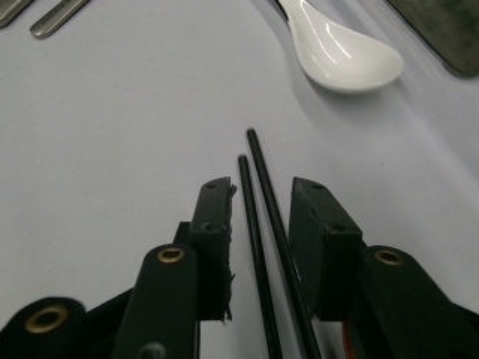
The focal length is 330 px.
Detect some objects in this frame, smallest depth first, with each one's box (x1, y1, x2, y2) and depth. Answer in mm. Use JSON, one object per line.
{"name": "black chopstick", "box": [247, 129, 322, 359], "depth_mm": 120}
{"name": "black chopstick", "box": [238, 156, 283, 359], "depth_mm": 133}
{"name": "white spoon", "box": [277, 0, 403, 93], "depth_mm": 161}

